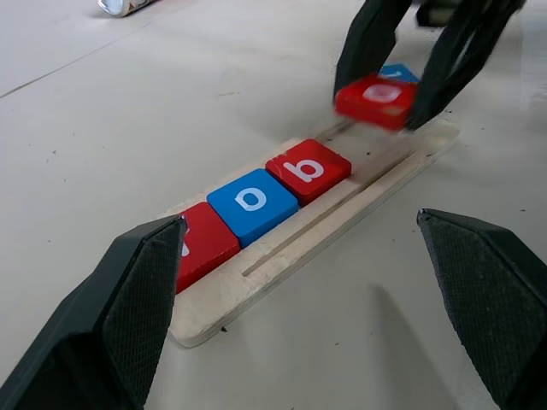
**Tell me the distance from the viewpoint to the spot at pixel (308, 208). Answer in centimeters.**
14.7 cm

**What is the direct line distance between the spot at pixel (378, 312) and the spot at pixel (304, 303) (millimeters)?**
25 mm

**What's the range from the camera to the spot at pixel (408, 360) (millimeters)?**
104 mm

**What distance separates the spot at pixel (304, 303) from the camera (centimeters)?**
12.1 cm

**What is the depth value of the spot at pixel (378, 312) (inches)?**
4.5 in

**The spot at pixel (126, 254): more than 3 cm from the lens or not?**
Yes

